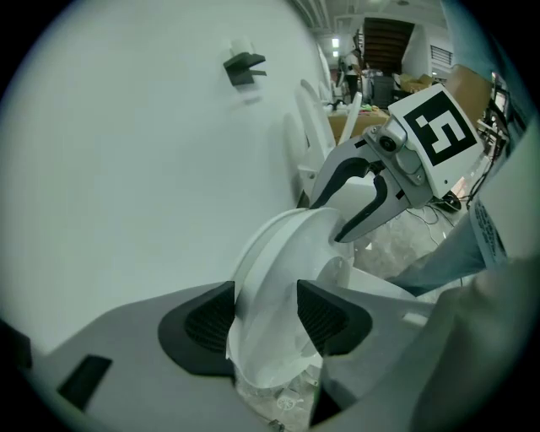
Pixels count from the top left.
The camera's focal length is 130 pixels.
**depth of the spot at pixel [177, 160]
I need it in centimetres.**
~27.8 centimetres

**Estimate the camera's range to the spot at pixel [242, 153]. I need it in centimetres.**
~48.5 centimetres

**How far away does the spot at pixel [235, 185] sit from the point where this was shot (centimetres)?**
~48.4 centimetres

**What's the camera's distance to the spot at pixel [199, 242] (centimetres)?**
~37.2 centimetres

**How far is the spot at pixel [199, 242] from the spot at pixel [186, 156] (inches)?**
~10.3 inches

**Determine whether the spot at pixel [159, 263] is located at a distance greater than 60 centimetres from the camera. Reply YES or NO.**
NO

